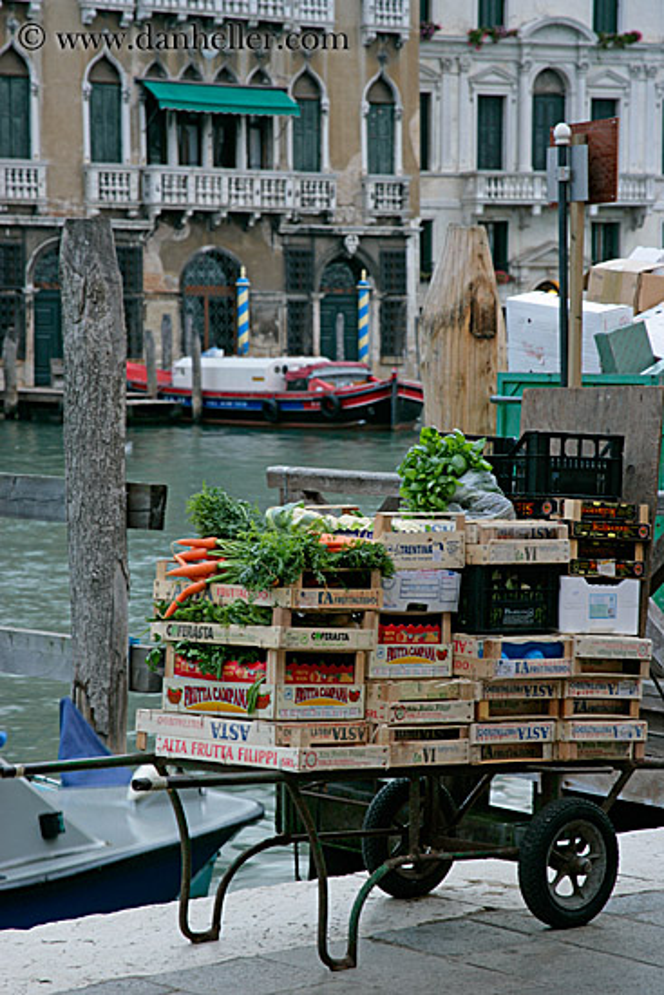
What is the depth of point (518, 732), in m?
8.06
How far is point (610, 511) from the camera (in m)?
8.54
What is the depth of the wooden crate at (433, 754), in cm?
783.6
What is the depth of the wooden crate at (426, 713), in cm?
783.3
